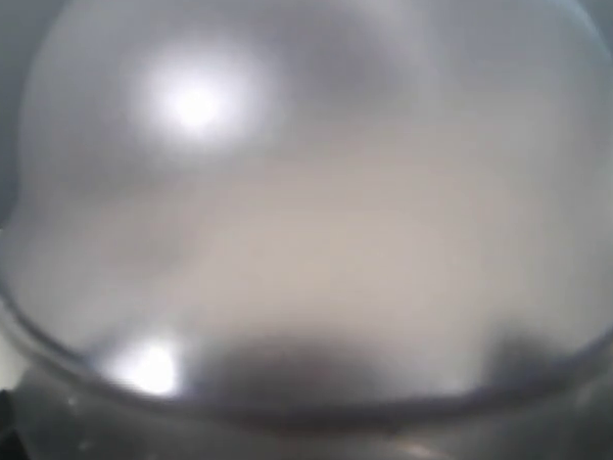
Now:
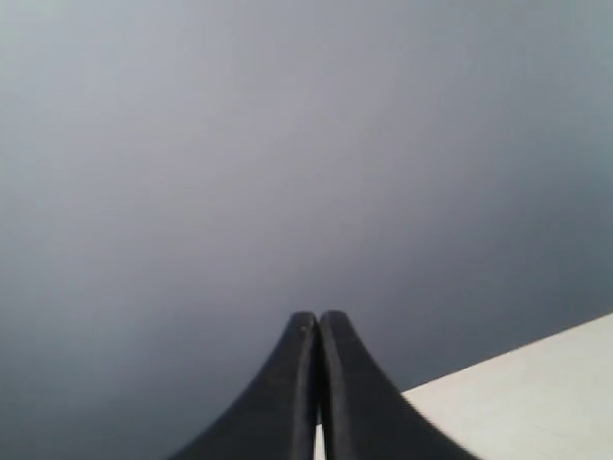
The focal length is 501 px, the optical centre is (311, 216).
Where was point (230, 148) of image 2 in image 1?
out of view
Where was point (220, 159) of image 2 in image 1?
out of view
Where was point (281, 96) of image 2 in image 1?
out of view
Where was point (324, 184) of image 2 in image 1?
out of view
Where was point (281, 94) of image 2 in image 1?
out of view
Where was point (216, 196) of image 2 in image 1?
out of view
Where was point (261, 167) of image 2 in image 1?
out of view
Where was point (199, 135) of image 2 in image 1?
out of view
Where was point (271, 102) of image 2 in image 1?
out of view
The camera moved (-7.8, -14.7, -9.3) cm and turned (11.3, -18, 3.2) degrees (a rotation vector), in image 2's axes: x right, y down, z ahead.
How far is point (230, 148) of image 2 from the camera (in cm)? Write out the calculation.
In image 1: out of view, so can't triangulate
Depth by eye ≈ 79.2 cm
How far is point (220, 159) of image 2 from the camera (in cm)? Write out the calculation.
In image 1: out of view, so can't triangulate
Depth by eye ≈ 79.3 cm
